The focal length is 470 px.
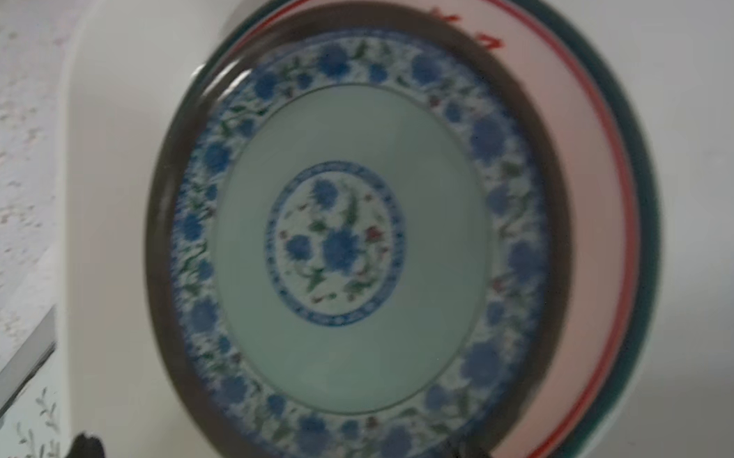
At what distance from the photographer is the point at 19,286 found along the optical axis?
0.294 meters

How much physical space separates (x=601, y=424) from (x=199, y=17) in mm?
193

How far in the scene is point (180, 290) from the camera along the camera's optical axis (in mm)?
182

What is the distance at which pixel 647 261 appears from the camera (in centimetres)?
13.5

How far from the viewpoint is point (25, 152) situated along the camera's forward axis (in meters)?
0.227

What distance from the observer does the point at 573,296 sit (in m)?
0.136

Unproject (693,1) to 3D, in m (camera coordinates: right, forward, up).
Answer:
(0.109, 0.181, 0.074)

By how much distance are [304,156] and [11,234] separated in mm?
220

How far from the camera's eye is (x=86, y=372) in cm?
18.6

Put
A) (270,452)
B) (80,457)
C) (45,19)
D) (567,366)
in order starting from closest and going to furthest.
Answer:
(80,457) → (567,366) → (270,452) → (45,19)

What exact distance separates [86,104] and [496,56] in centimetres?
18.2

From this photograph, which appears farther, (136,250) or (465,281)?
(136,250)

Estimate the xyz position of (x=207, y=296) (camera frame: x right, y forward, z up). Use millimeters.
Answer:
(-65, 181, -26)

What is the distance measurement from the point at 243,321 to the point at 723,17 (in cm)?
19.2

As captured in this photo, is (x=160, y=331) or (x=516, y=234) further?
(x=160, y=331)

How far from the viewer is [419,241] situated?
0.154 metres

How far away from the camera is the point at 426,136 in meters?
0.153

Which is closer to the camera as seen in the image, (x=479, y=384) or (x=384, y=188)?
(x=479, y=384)

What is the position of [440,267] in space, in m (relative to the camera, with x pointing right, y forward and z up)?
(0.021, 0.150, -0.011)

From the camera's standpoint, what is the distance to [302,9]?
168 millimetres

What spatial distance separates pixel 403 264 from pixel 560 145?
0.179 ft

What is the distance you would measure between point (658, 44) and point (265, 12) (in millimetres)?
142

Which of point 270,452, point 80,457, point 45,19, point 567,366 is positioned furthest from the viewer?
point 45,19
